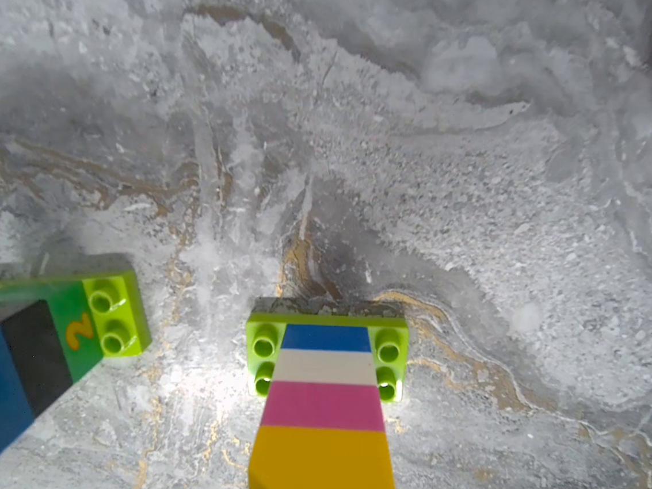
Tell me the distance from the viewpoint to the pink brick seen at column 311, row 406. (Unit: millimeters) 104
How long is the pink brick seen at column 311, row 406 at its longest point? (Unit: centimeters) 3
